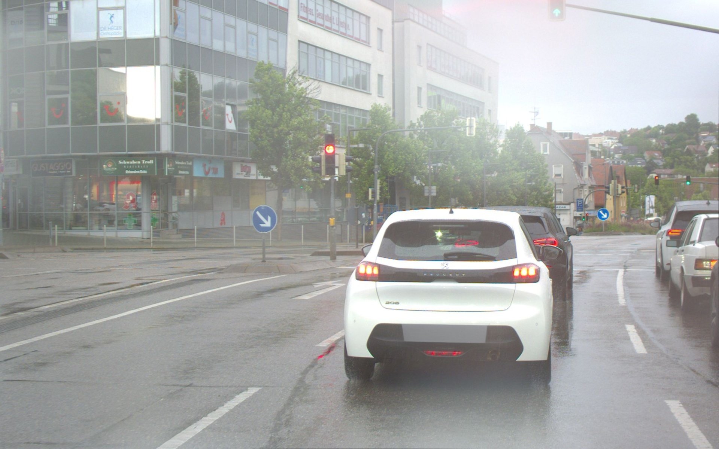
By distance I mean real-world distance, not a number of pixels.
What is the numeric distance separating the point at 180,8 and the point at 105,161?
31.4 ft

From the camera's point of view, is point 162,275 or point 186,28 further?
point 186,28

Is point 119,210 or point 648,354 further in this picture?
point 119,210

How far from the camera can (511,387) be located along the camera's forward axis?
980 centimetres

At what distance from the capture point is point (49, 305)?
18.0 m

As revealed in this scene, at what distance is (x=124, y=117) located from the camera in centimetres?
7941

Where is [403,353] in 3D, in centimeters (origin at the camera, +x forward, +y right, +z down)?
(985, 36, 102)

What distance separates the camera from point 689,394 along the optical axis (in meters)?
10.0

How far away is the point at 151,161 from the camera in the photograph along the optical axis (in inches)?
2532

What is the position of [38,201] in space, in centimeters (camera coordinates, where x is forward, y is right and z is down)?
(6965, -1728, -102)

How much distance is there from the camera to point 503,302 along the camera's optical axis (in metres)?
9.88

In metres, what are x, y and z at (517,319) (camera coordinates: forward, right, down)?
(9.83, 1.23, 0.76)

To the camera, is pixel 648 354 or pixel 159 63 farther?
pixel 159 63

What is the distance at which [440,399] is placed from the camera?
387 inches

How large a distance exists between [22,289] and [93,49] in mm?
46254

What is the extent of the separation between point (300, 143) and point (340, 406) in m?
59.3

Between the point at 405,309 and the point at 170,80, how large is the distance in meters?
55.0

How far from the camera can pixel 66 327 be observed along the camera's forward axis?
47.2 feet

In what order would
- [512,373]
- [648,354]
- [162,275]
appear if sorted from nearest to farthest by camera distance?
[512,373] < [648,354] < [162,275]

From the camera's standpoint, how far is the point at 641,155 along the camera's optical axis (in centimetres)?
6185

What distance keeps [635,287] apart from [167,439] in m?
15.5

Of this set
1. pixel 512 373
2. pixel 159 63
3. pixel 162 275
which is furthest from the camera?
pixel 159 63

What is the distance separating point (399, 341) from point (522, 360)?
949 mm
